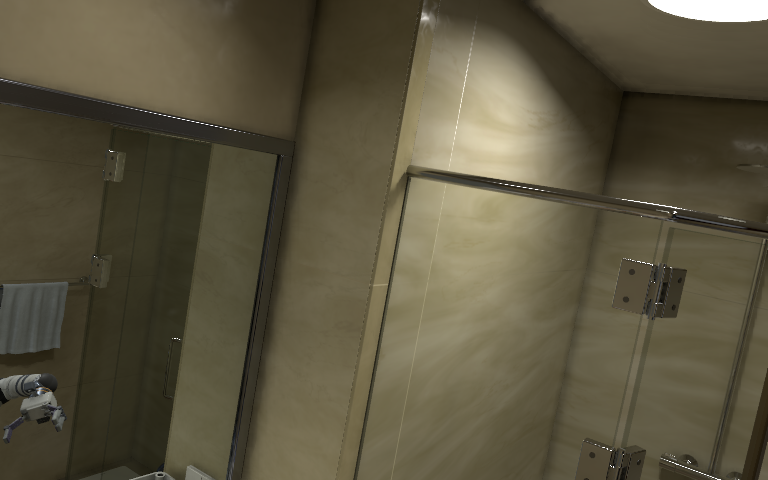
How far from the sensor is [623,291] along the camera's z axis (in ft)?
3.251

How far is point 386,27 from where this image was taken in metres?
1.191

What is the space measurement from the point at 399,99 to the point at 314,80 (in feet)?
0.702

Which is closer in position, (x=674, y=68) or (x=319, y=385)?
(x=319, y=385)

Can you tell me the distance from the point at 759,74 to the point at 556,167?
59.5 centimetres

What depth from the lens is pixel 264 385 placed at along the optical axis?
1.349 metres

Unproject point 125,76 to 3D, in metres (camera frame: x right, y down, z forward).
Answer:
(-0.399, -0.252, 0.978)

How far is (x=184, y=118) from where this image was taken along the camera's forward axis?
1069 mm

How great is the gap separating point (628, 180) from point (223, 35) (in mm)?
1663

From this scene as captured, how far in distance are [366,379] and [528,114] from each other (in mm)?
826

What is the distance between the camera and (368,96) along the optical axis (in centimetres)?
121.1

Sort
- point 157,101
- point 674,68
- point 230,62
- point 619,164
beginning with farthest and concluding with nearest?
point 619,164 → point 674,68 → point 230,62 → point 157,101

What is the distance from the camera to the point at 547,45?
1653mm

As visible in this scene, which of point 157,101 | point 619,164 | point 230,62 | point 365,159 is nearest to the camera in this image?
point 157,101

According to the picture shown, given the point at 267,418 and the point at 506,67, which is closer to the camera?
the point at 267,418

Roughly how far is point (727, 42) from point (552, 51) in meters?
0.412

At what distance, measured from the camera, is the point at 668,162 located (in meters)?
2.218

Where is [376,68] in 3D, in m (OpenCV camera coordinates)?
(-0.014, -0.325, 1.202)

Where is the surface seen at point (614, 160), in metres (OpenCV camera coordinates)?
(0.843, -0.291, 2.319)

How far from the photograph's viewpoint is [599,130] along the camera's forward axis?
2.166 meters

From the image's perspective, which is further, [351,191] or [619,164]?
[619,164]

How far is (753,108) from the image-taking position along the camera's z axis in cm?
207.8

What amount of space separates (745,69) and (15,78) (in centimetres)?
174.1
